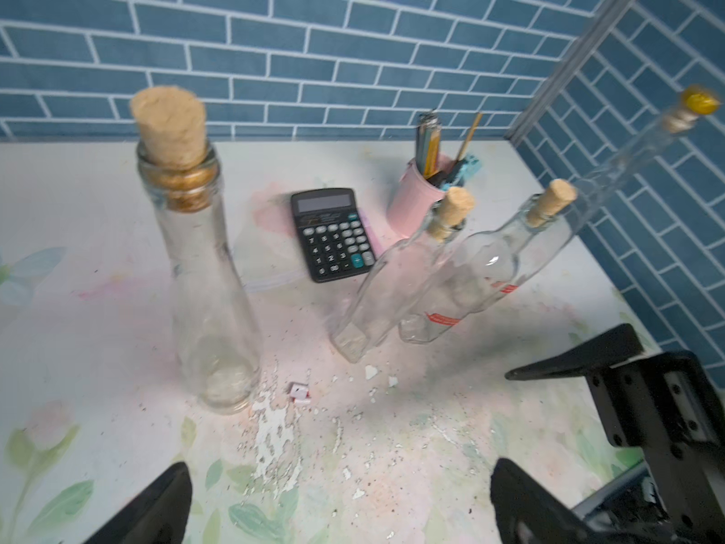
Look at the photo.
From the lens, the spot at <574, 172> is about 79.9cm away.
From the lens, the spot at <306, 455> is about 35.1cm away.
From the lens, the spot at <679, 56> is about 63.1cm away.
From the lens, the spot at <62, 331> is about 33.1cm away.
